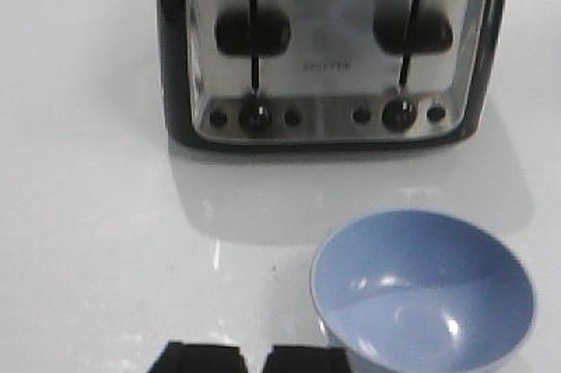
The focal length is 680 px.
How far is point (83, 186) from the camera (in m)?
0.559
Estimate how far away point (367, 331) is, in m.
0.455
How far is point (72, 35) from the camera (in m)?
0.721
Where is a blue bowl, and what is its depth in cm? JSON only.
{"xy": [419, 291], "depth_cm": 47.1}
